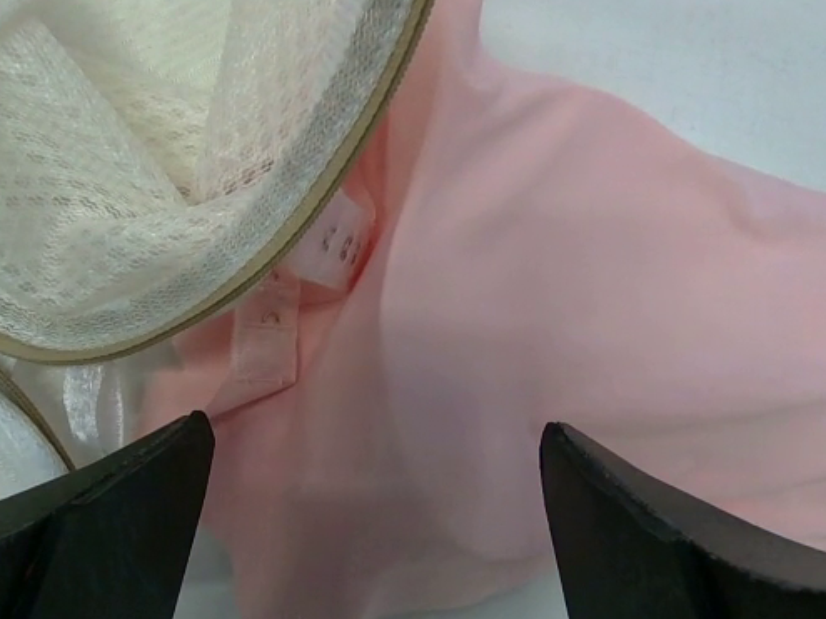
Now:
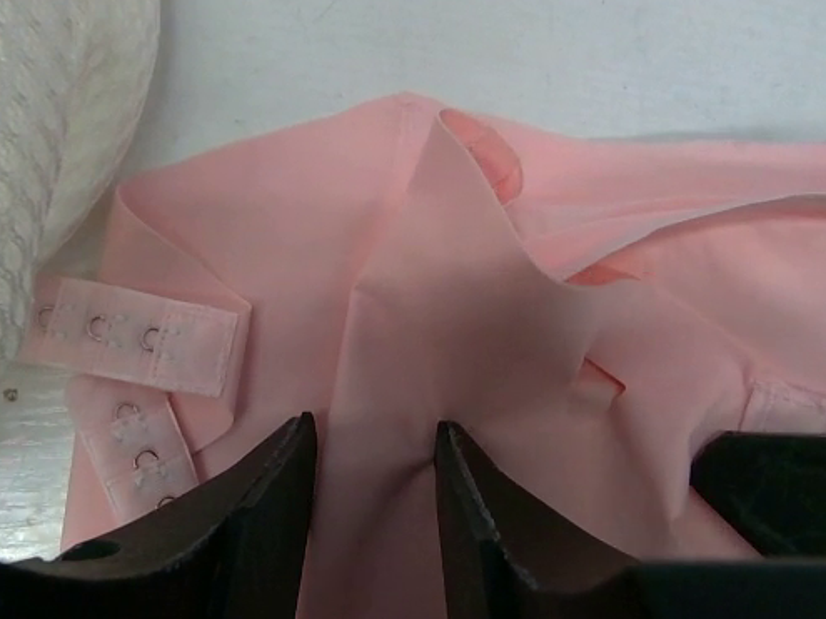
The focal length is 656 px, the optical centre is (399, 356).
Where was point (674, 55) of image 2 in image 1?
[750, 21]
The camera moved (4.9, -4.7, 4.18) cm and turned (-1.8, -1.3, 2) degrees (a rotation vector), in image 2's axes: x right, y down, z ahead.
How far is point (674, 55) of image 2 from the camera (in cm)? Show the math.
Match in image 1: (750, 21)
Lens distortion: small
Without the rotation = (750, 21) rotated by (1.8, 1.3, -2) degrees = (763, -23)
Parallax in x = 763 - 674 = 89 px
Pixels from centre = 763 - 399 = 364 px
Depth = (focal length × move right - pixels from centre × move ahead) / parallax = (656 × 4.9 - 364 × 4.18) / 89 = (3214.4 - 1521.52) / 89 = 1692.88 / 89 = 19.0 cm
